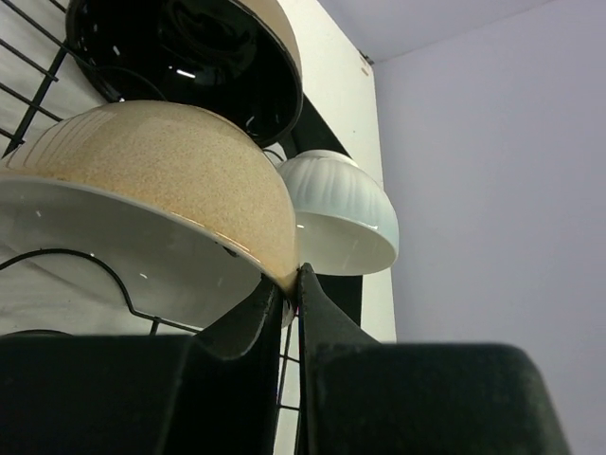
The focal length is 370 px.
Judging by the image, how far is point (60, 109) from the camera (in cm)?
17.6

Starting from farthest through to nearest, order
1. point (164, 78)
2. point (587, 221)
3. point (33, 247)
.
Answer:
point (587, 221) > point (164, 78) > point (33, 247)

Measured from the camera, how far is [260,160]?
13.4 cm

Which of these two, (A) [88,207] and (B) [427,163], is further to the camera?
(B) [427,163]

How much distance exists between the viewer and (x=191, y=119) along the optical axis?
0.122 m

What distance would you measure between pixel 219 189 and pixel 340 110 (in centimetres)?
43.2

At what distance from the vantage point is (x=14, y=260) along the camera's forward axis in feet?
0.491

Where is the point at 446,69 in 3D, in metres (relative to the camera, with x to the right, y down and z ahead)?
(0.238, -0.279, 0.636)

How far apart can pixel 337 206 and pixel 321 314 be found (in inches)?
5.06

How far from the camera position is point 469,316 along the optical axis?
0.592 metres

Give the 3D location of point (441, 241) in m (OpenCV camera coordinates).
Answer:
(0.224, 0.018, 0.621)

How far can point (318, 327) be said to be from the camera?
0.081 metres

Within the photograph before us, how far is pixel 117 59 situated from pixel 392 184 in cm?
54.7

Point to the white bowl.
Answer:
[342, 214]

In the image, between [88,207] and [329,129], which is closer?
[88,207]

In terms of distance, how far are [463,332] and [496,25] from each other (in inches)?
19.80

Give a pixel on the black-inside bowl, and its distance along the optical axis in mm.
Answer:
(188, 47), 193 mm

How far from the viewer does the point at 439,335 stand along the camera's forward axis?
61.3cm

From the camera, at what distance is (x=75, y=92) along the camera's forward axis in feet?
0.600
